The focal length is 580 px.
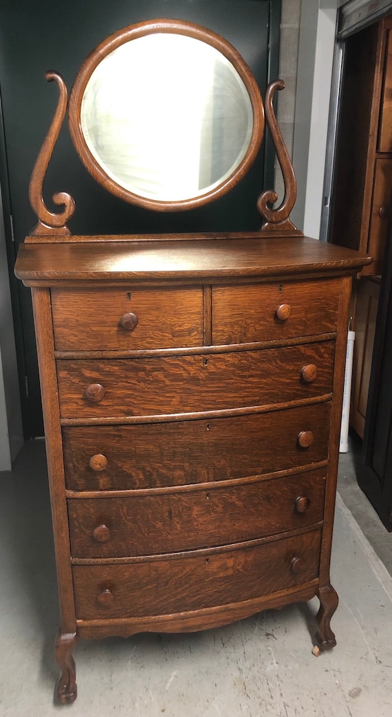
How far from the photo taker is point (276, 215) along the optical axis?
190 centimetres

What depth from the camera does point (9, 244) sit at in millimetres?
2619

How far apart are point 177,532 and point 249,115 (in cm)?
131

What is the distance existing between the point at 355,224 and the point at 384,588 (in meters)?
1.62

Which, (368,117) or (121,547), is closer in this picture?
(121,547)

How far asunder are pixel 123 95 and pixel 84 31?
30.4 inches

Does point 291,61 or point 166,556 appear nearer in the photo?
point 166,556

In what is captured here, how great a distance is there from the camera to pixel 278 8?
235 cm

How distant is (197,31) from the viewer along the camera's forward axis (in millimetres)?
1791

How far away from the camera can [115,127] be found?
71.8 inches

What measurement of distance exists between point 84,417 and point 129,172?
86 centimetres

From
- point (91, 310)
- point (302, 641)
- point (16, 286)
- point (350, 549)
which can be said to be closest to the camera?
point (91, 310)

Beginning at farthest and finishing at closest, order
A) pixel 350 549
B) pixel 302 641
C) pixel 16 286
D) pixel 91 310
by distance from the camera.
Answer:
pixel 16 286 > pixel 350 549 > pixel 302 641 > pixel 91 310

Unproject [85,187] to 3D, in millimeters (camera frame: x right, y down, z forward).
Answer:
(-484, -752, 2549)

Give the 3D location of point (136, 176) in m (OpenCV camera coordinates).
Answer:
(-0.19, -0.59, 1.88)

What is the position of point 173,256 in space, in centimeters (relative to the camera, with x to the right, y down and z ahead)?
(-6, -27, 154)

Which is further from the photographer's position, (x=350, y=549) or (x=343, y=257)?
(x=350, y=549)

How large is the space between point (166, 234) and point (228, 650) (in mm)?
1315

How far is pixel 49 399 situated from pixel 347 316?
2.64 feet

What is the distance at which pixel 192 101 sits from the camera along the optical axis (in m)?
1.89

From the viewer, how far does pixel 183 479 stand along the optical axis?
5.03ft

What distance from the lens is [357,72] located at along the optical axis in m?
2.51

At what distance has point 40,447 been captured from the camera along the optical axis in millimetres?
2930
